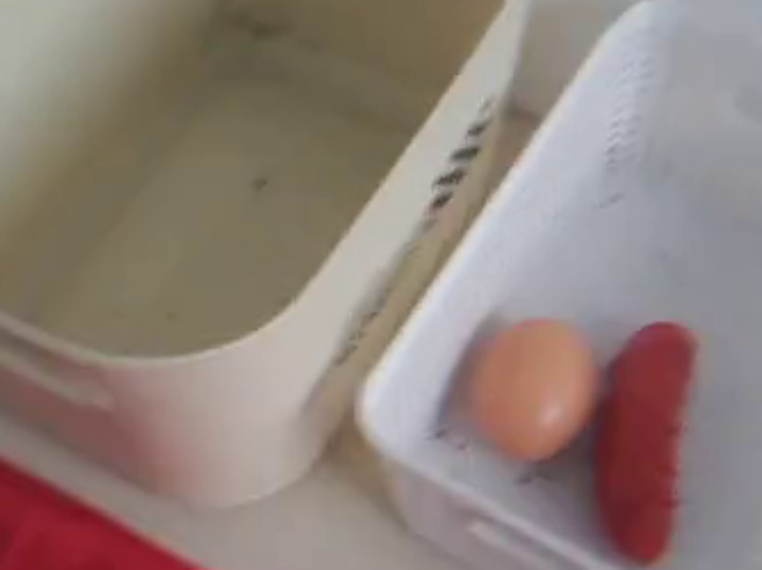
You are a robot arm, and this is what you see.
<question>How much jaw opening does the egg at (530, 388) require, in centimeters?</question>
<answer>About 5.2 centimeters.</answer>
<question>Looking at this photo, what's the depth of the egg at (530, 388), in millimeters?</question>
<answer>About 396 millimeters.</answer>
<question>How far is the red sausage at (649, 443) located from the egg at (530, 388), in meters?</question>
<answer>About 0.046 meters.</answer>
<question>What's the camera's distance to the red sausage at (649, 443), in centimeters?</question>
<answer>About 39.5 centimeters.</answer>
